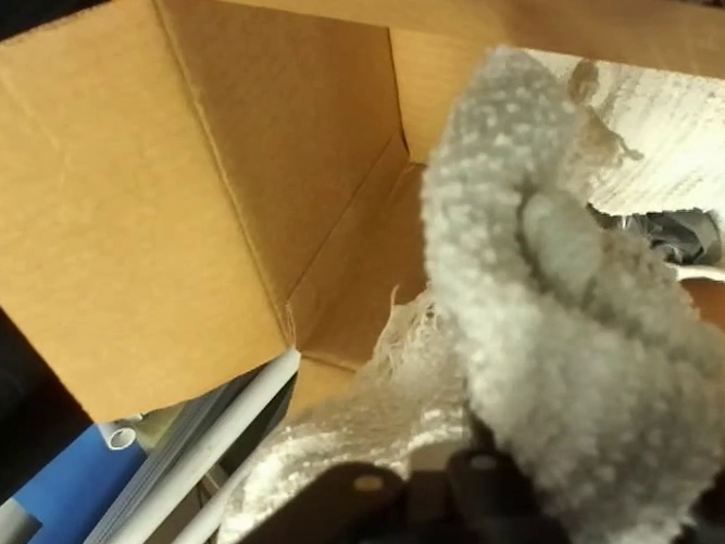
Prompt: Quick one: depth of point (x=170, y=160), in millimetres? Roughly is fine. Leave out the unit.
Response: 334

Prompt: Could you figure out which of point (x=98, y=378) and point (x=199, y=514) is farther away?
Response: point (x=199, y=514)

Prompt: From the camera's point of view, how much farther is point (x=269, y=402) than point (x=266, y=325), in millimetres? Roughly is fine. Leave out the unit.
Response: 602

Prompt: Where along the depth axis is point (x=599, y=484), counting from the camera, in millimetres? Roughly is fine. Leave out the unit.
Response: 119

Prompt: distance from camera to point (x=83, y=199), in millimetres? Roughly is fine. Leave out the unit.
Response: 327

